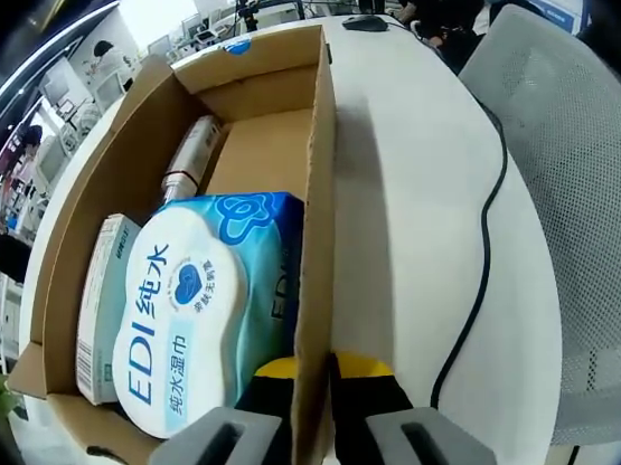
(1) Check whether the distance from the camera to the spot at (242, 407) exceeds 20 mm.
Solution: yes
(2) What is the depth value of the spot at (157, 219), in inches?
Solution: 4.0 in
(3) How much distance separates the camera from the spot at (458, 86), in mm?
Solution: 214 mm
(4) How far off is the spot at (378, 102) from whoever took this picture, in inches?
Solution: 8.2 in
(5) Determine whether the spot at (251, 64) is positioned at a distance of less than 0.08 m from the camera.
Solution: no
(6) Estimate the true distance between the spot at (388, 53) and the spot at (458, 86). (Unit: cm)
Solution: 13.0 cm
